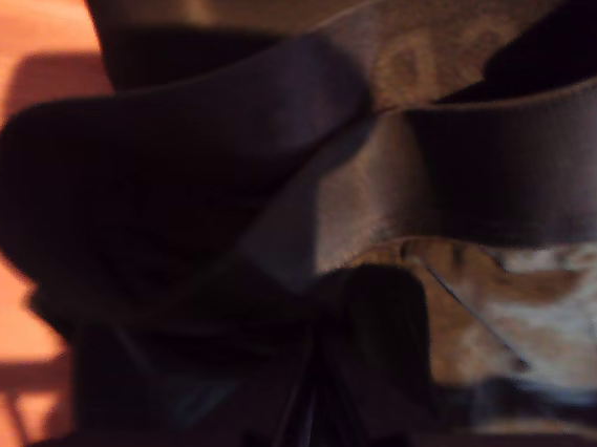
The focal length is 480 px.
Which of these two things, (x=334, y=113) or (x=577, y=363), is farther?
(x=577, y=363)

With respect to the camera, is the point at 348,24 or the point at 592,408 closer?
the point at 348,24

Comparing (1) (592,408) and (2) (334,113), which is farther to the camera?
(1) (592,408)

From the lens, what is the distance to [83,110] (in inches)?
4.36

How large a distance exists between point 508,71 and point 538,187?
3.5 centimetres

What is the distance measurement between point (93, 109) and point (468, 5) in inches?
3.53

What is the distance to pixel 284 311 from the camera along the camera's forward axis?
0.118 meters

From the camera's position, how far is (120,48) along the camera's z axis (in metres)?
0.124

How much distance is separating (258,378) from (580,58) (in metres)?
0.103

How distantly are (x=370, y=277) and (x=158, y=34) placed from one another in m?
0.083

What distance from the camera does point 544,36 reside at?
11.3 cm

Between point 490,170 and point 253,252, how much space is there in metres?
0.053

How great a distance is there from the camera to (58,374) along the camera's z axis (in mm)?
139

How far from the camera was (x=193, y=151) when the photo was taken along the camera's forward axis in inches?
4.53

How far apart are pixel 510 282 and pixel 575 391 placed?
0.135 feet

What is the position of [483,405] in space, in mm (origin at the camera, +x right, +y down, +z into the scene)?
(54, 53, 138)

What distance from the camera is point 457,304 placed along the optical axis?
0.134 m

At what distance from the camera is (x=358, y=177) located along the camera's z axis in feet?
0.366

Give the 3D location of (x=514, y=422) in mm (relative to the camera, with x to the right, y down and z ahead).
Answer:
(64, 59, 140)

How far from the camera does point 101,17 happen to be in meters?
0.124

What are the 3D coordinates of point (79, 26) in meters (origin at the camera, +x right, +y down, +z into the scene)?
(-0.057, -0.051, 0.127)
